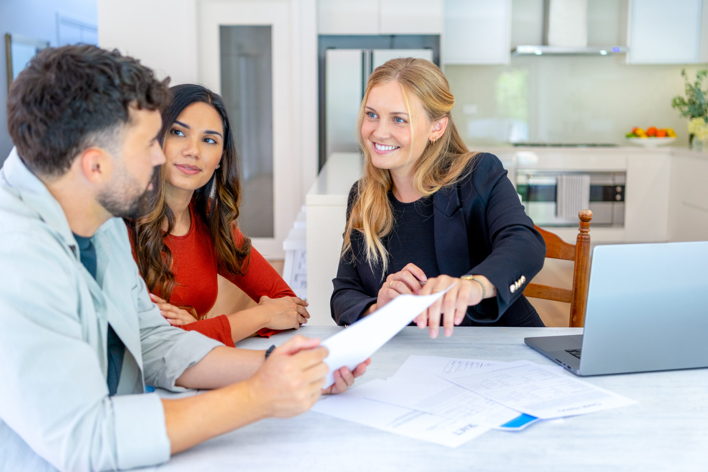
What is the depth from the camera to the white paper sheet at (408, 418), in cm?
91.0
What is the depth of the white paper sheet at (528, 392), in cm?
101.5
